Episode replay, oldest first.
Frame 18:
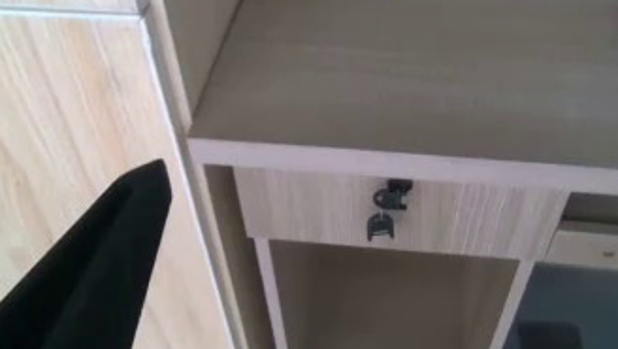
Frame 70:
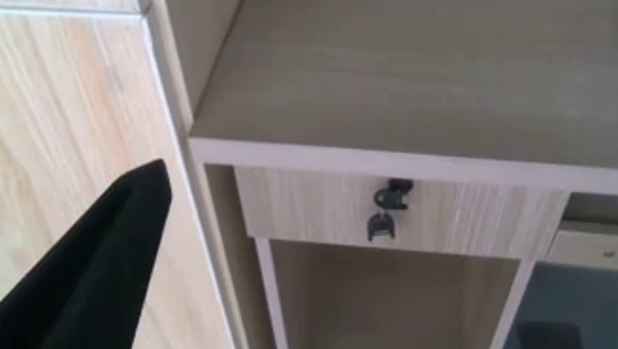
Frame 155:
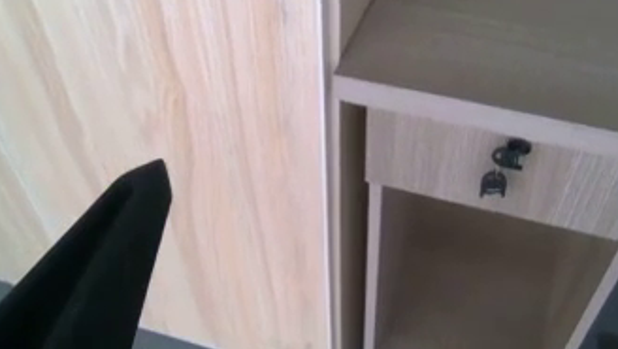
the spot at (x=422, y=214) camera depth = 47 inches
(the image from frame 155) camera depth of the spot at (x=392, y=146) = 24 inches
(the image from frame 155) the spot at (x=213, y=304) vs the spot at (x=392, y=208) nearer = the spot at (x=392, y=208)
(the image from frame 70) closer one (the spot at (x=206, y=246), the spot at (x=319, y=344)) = the spot at (x=206, y=246)
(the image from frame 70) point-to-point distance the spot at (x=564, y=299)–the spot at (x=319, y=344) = 20 inches
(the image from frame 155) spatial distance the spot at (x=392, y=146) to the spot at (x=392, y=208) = 7 inches
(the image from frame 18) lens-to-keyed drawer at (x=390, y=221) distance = 22 inches
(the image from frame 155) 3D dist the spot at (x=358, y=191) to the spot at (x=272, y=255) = 6 inches
